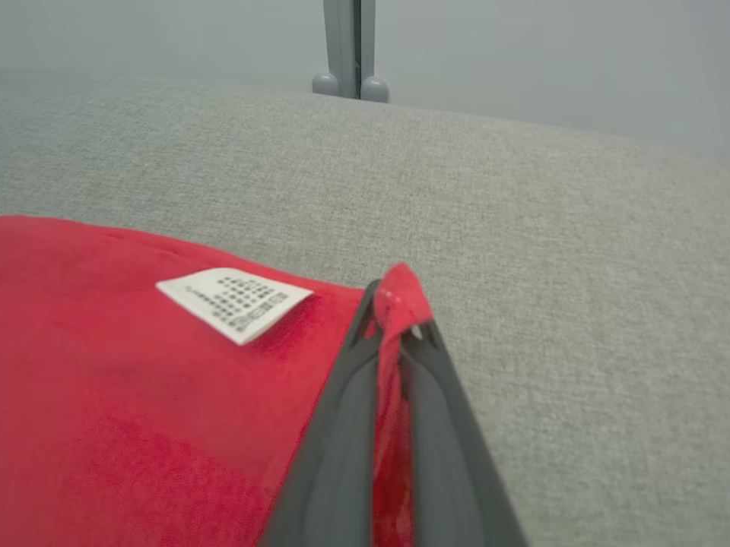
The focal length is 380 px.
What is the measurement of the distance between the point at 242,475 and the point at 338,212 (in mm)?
112

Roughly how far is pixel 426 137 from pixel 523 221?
86mm

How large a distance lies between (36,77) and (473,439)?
1.205ft

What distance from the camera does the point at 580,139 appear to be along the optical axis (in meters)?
0.240

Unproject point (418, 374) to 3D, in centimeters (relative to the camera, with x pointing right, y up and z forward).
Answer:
(1.1, -2.0, 7.4)

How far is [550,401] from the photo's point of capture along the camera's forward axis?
0.120m

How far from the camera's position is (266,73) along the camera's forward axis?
0.531 m

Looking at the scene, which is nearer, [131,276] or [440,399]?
[440,399]

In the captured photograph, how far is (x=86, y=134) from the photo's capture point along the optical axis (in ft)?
0.702

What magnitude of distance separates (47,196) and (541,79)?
0.510 meters

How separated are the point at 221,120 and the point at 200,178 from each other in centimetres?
6.3

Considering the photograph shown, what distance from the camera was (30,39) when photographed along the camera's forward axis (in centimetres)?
57.6

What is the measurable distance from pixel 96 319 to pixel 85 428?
0.119ft

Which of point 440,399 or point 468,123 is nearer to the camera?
point 440,399

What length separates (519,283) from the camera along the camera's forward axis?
15.0 cm

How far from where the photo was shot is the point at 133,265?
143mm

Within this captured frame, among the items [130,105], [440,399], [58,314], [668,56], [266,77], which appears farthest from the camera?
[266,77]

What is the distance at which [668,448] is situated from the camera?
4.37 inches

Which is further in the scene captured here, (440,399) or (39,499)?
(39,499)

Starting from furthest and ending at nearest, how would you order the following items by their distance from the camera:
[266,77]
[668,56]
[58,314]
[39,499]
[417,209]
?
[266,77]
[668,56]
[417,209]
[58,314]
[39,499]

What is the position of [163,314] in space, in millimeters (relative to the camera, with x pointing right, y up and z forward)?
(-67, -14, 128)

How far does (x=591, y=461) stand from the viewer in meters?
0.109

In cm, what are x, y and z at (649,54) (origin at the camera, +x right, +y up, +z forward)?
(33.3, 25.8, 39.7)
